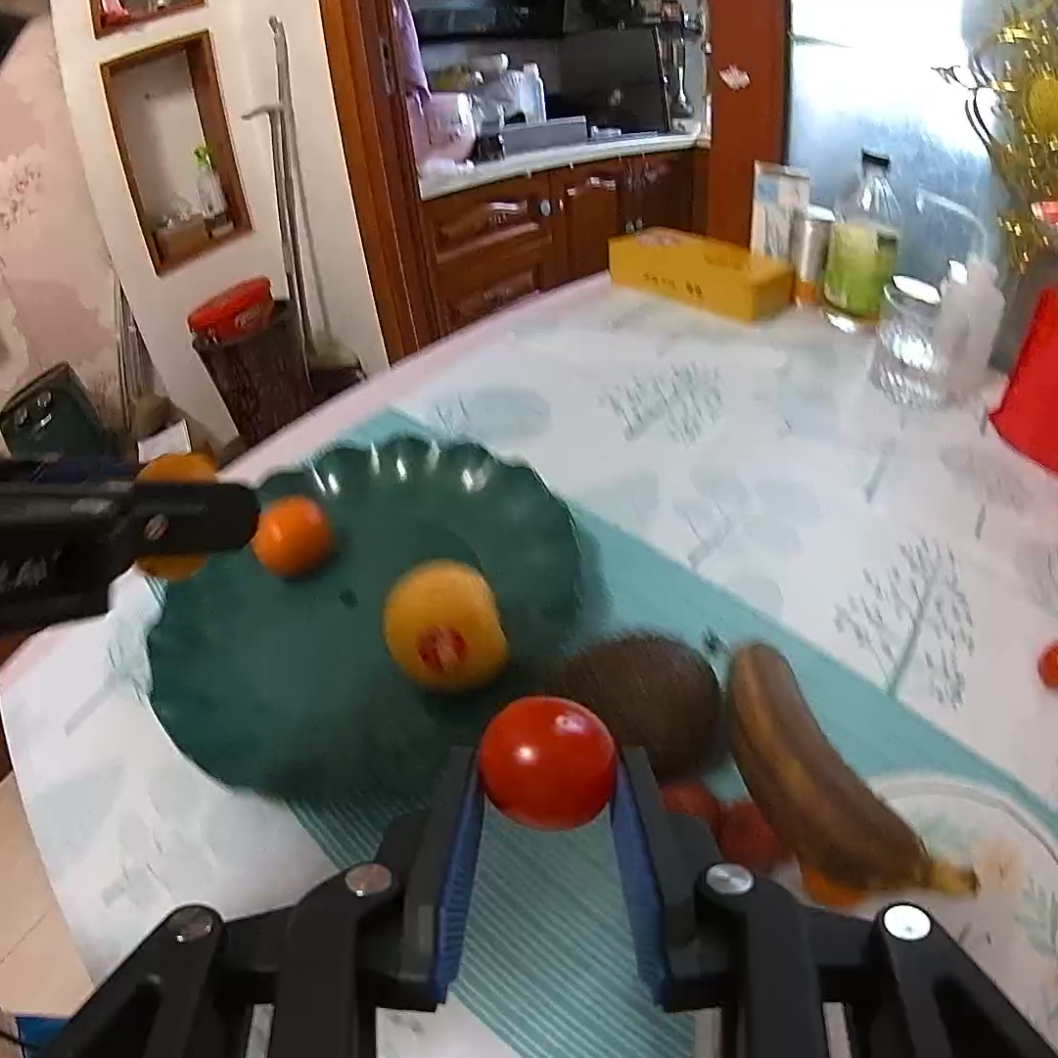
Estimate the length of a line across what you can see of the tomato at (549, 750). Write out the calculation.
Physical span ≈ 2.6 cm
Endpoints: (531, 826), (562, 699)
Span in the image = √((562 - 531)² + (826 - 699)²) = 131 px
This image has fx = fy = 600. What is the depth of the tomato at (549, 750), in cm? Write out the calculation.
Distance from the camera = focal length · physical span / span in the image = 600 · 2.6 / 131 = 11.9 cm
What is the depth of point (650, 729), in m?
0.21
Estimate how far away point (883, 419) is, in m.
0.41
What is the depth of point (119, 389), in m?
1.20
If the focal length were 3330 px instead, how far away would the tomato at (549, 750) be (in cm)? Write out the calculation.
Distance from the camera = focal length · physical span / span in the image = 3330 · 2.6 / 131 = 66.1 cm
